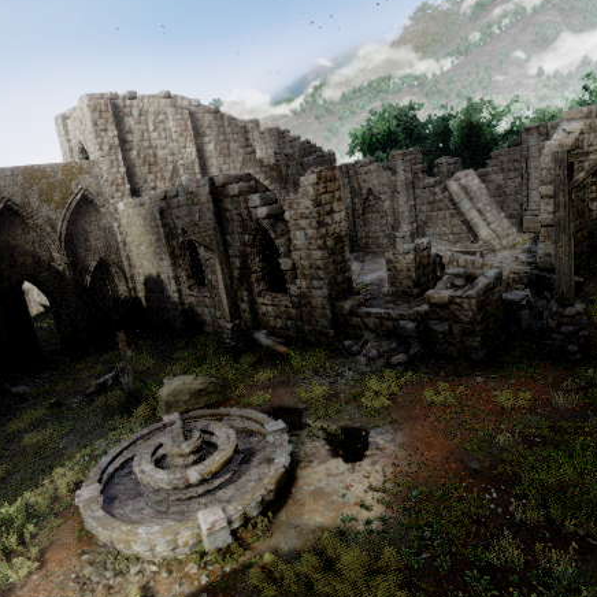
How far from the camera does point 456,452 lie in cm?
837

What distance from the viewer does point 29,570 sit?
6.91 m

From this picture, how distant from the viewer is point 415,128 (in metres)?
41.9

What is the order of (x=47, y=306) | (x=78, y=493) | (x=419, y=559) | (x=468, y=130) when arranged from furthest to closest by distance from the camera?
(x=47, y=306)
(x=468, y=130)
(x=78, y=493)
(x=419, y=559)

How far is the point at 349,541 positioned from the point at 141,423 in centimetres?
712

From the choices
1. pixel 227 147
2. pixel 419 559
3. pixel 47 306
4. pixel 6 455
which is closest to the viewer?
pixel 419 559

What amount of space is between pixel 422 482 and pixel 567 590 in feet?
7.83

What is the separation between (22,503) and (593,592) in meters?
10.0

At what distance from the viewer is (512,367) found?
36.3 feet

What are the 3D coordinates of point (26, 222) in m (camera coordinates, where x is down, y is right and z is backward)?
(-3.85, -13.71, -20.66)

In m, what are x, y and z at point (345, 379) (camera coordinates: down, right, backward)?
(2.18, 1.21, -11.98)

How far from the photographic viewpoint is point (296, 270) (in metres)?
15.1

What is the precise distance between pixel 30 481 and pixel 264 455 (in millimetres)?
5736

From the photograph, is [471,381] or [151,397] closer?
[471,381]

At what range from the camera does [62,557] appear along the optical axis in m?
7.15

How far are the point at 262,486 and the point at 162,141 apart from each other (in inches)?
945

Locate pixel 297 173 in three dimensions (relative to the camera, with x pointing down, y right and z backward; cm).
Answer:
(-946, -19, -3312)

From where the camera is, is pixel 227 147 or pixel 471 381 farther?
pixel 227 147

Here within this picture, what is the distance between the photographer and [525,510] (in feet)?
22.7

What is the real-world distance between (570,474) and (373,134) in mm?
40855

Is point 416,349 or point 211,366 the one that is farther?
point 211,366

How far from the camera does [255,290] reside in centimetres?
1750

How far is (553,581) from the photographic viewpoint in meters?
5.73
